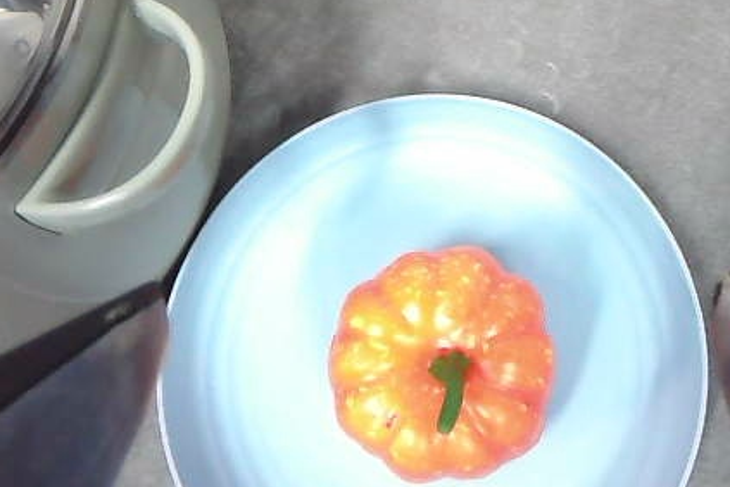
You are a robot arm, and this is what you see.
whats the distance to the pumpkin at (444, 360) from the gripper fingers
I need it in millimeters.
124 mm
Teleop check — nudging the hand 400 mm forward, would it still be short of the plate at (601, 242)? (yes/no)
no
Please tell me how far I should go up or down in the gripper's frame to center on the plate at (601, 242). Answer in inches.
2.9 in down
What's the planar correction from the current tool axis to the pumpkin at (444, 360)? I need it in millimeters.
1 mm to the right; 80 mm down
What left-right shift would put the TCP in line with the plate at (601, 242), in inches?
2.6 in to the right
